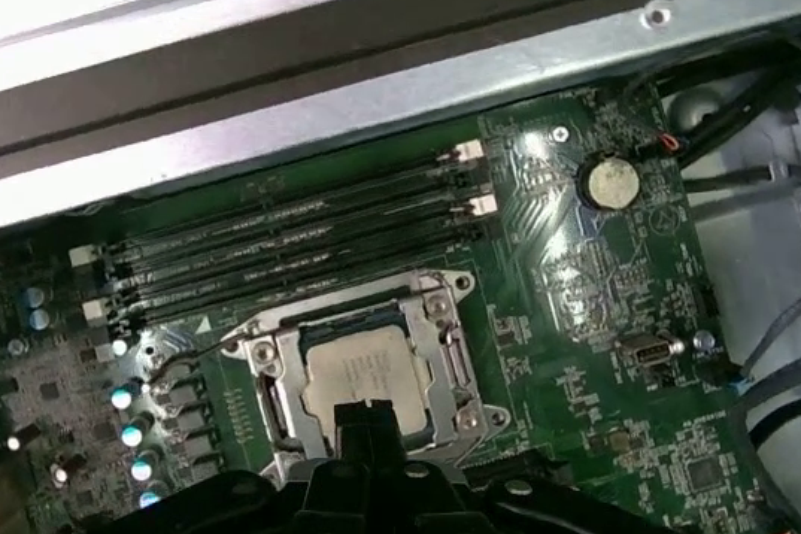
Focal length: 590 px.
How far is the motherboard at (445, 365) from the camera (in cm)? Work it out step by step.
True size ~ 28.1 cm
Edge pixels: (7, 460), (716, 307)
Size in the image = sqrt((716 - 7)**2 + (460 - 307)**2) = 725 px
Depth = focal length * true size / size in the image = 590 * 28.1 / 725 = 22.9 cm
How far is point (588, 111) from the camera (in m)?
0.234
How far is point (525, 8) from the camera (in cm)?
8.2
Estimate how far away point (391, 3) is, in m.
0.082
